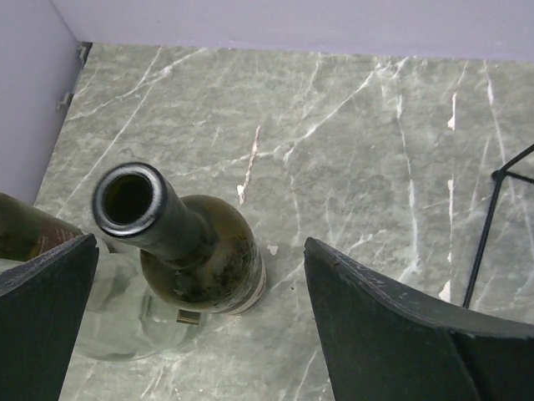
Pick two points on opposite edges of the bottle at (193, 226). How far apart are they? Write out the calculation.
Physical span ≈ 6.7 cm
Edge pixels: (142, 271), (224, 201)
Span in the image = √((224 - 142)² + (271 - 201)²) = 108 px
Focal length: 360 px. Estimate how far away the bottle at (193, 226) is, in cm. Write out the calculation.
Depth = focal length · physical span / span in the image = 360 · 6.7 / 108 = 22.3 cm
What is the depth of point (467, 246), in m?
0.37
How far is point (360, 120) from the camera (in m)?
0.43
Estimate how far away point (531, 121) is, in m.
0.40
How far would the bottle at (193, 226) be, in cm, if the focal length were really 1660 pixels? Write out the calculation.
Depth = focal length · physical span / span in the image = 1660 · 6.7 / 108 = 103.0 cm
